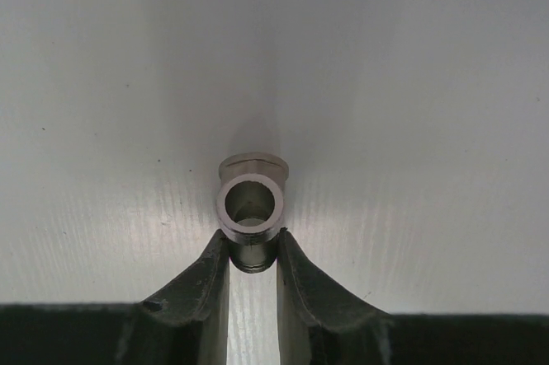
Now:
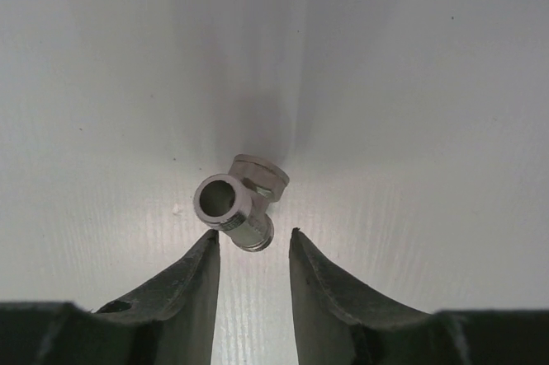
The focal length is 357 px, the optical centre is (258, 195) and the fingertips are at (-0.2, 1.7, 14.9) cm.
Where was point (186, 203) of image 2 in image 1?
[175, 211]
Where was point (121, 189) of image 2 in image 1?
[99, 198]
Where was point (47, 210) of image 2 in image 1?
[13, 225]
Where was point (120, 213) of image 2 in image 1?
[99, 225]
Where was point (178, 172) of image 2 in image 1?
[164, 175]
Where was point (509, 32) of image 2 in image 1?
out of view
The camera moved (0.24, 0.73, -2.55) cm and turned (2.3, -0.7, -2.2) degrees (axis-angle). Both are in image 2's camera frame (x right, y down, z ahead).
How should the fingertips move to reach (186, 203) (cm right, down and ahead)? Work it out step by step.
Match in image 1: (175, 211)
Lens distortion: small
Corrected for the turn = (175, 211) rotated by (-2.3, 0.7, 2.2) degrees = (179, 222)
Shift in y = 222 - 203 = 19 px
Pixels from centre = 222 - 195 = 27 px
Depth = (focal length * move down - pixels from centre * move ahead) / shift = (357 * 0.73 - 27 * (-2.55)) / 19 = (260.61 - (-68.85)) / 19 = 329.46 / 19 = 17.3 cm
Right of the camera = (x - centre x) * depth / focal length = (186 - 258) * 17.3 / 357 = -3.5 cm
Down from the camera = (y - centre y) * depth / focal length = (203 - 195) * 17.3 / 357 = 0.4 cm
Offset = (right, down, depth) - fingertips = (-3.5, 0.4, 17.3) - (-0.2, 1.7, 14.9) = (-3.3, -1.3, 2.4) cm
Is that point where the fingertips would close? no
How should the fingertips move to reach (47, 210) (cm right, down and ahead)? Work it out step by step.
Match in image 1: (13, 225)
Lens distortion: small
Corrected for the turn = (13, 225) rotated by (-2.3, 0.7, 2.2) degrees = (17, 230)
Shift in x = 17 - 47 = -30 px
Pixels from centre = 17 - 258 = -241 px
Depth = (focal length * move right - pixels from centre * move ahead) / shift = (357 * 0.24 - (-241) * (-2.55)) / (-30) = (85.68 - 614.55) / (-30) = -528.87 / (-30) = 17.6 cm
Right of the camera = (x - centre x) * depth / focal length = (47 - 258) * 17.6 / 357 = -10.4 cm
Down from the camera = (y - centre y) * depth / focal length = (210 - 195) * 17.6 / 357 = 0.7 cm
Offset = (right, down, depth) - fingertips = (-10.4, 0.7, 17.6) - (-0.2, 1.7, 14.9) = (-10.2, -1.0, 2.7) cm
Is that point where the fingertips would close? no
